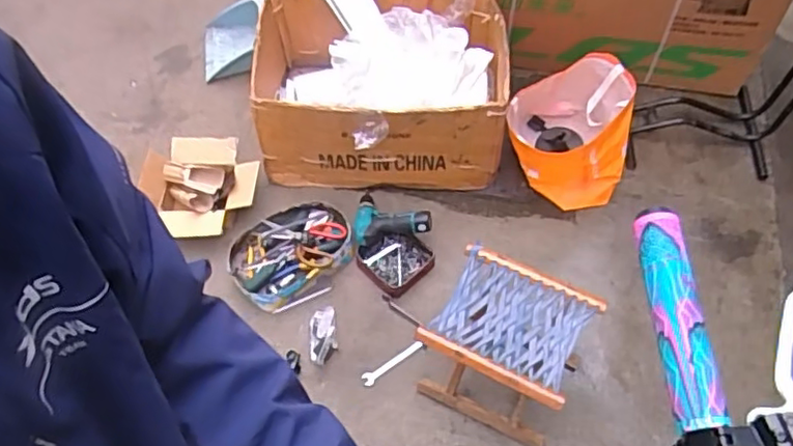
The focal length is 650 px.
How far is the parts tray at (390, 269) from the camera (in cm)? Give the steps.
Opposite edges: (371, 237), (415, 284)
Physical size: about 16.9 cm
Apparent size = sqrt((415 - 371)^2 + (284 - 237)^2) = 64 px
Distance from the camera = focal length * physical size / apparent size = 650 * 16.9 / 64 = 171.6 cm
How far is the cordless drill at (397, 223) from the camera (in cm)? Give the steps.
Opposite edges: (353, 219), (431, 219)
Physical size: about 20.4 cm
Apparent size = 431 - 353 = 78 px
Distance from the camera = focal length * physical size / apparent size = 650 * 20.4 / 78 = 170.0 cm
